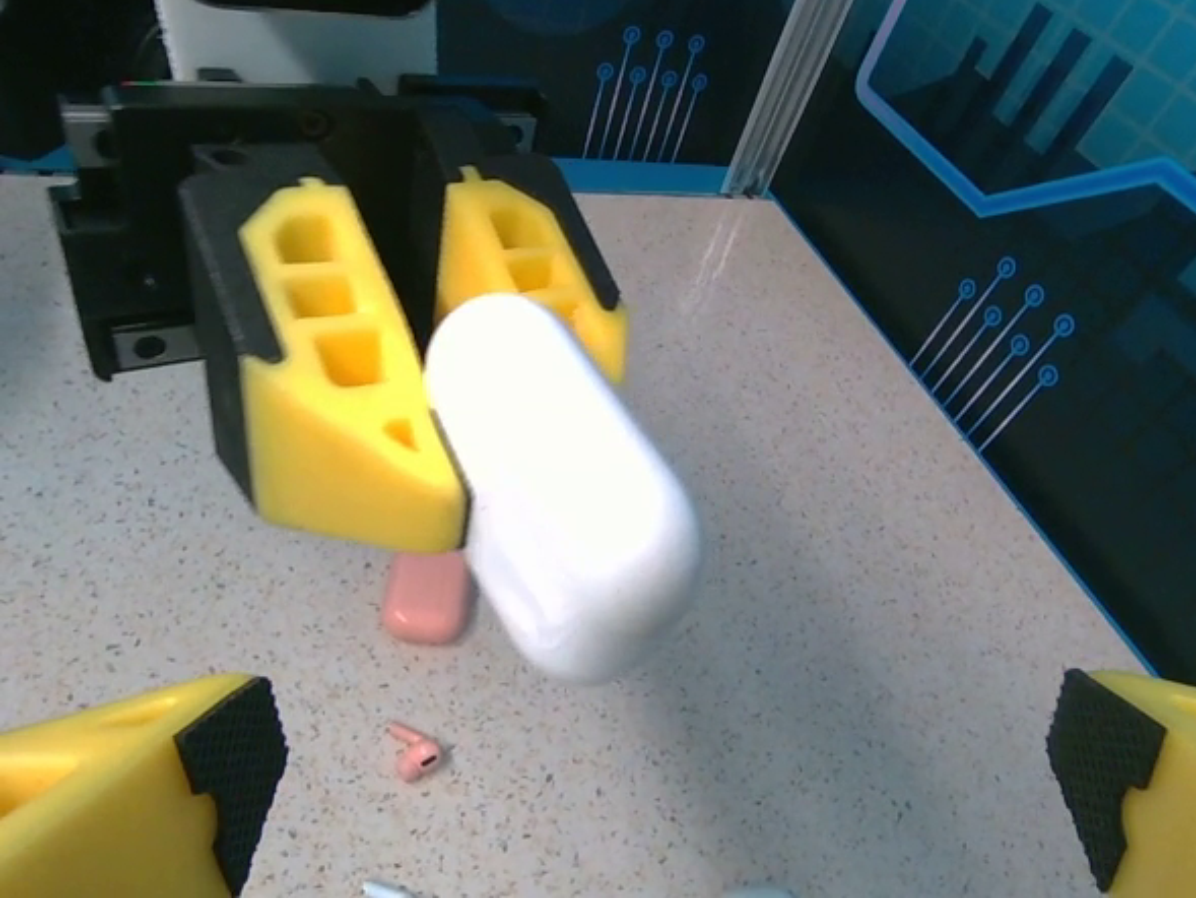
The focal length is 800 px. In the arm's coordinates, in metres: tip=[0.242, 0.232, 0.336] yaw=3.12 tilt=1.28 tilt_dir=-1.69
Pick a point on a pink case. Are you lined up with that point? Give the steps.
Pink case: at (431, 592)
Where the gripper would land if lowered straight down: below the image
Error right in the image ≈ -0.033 m
Error up in the image ≈ 0.201 m
Image right, in the arm's axes = (cos(yaw), sin(yaw)) = (cos(3.12), sin(3.12)) = (-1.000, 0.022)
Image up, in the arm's axes = (-sin(yaw), cos(yaw)) = (-0.022, -1.000)
Move = error right × image right + error up × image up = -0.033 × (-1.000, 0.022) + 0.201 × (-0.022, -1.000) = (0.029, -0.202) m
Target = tip + move = (0.242, 0.232) + (0.029, -0.202) = (0.271, 0.030) m
Length of the move = √(0.029² + (-0.202)²) = 0.204 m
Lined up (within 0.02 m)? 0.204 ≥ 0.02, so no
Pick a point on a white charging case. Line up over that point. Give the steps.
White charging case: at (583, 531)
Where the gripper would land if lowered straight down: below the image
Error right in the image ≈ -0.011 m
Error up in the image ≈ 0.023 m
Image right, in the arm's axes = (cos(yaw), sin(yaw)) = (cos(3.12), sin(3.12)) = (-1.000, 0.022)
Image up, in the arm's axes = (-sin(yaw), cos(yaw)) = (-0.022, -1.000)
Move = error right × image right + error up × image up = -0.011 × (-1.000, 0.022) + 0.023 × (-0.022, -1.000) = (0.010, -0.023) m
Target = tip + move = (0.242, 0.232) + (0.010, -0.023) = (0.252, 0.209) m
Length of the move = √(0.010² + (-0.023)²) = 0.025 m
Lined up before moving (within 0.02 m)? 0.025 ≥ 0.02, so no
